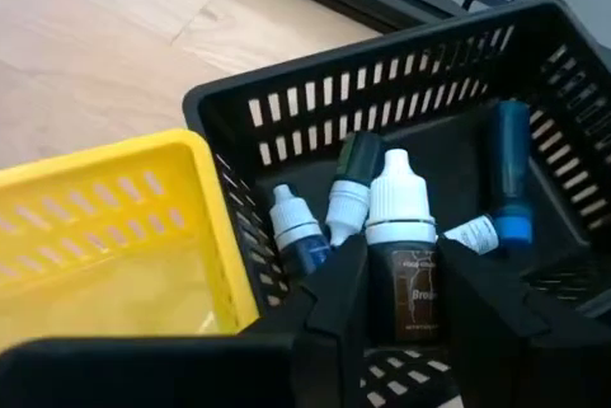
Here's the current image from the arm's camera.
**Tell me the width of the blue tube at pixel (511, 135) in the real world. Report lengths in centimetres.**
1.5 cm

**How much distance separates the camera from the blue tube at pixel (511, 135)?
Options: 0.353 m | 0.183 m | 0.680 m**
0.183 m

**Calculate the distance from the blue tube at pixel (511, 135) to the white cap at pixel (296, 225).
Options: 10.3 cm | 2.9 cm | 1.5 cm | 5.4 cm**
10.3 cm

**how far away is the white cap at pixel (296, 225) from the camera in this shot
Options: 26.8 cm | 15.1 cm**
15.1 cm

